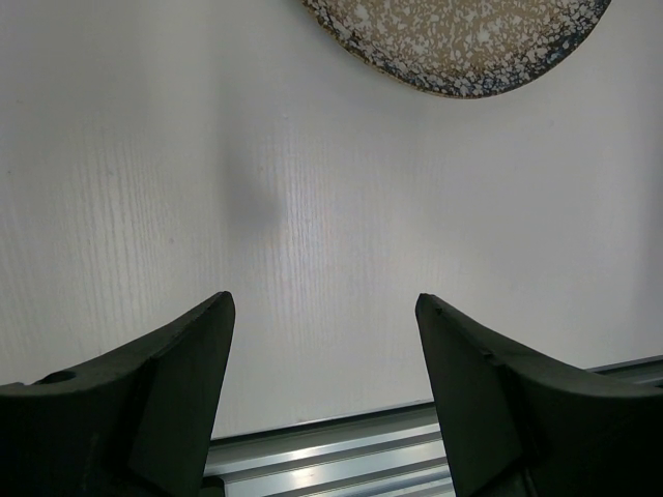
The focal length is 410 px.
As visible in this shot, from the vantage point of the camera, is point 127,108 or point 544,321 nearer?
point 127,108

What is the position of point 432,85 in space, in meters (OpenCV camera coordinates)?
(0.065, -0.109, 0.263)

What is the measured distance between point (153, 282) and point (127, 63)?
0.131 metres

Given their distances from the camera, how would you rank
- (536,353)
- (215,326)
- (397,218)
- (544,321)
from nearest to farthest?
(536,353) → (215,326) → (397,218) → (544,321)

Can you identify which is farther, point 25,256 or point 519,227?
point 519,227

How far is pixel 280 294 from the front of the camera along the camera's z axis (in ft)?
0.942

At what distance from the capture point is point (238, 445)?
30.8 cm

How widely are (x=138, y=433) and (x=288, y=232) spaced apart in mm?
208

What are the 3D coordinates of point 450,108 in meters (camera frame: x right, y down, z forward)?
(0.084, -0.104, 0.289)

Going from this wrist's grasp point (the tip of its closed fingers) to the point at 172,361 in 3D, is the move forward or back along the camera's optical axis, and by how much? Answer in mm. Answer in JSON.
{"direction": "back", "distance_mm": 58}

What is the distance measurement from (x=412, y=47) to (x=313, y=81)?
7.0cm

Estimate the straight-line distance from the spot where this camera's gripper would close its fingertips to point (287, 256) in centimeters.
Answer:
13.7

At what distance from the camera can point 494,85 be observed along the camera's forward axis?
0.909 feet

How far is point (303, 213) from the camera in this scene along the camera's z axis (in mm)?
278

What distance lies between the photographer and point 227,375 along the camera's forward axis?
29.0cm

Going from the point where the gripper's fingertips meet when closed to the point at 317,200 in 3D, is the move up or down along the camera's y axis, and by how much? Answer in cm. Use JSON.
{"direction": "up", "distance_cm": 5.5}

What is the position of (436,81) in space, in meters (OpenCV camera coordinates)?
(0.069, -0.113, 0.266)

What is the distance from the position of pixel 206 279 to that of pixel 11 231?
0.113 meters

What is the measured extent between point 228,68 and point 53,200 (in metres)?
0.129

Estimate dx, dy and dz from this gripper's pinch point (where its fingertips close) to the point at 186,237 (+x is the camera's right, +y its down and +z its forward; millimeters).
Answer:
(-92, -29, 111)

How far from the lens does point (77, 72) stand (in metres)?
0.222

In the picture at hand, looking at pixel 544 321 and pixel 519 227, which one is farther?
pixel 544 321

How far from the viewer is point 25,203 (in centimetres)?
22.9

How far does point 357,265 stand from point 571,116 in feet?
0.691

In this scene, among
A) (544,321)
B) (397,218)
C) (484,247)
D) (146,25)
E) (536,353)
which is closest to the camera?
(536,353)

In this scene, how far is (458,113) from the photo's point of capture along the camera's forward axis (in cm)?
29.2

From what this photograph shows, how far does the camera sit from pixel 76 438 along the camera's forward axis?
5.7cm
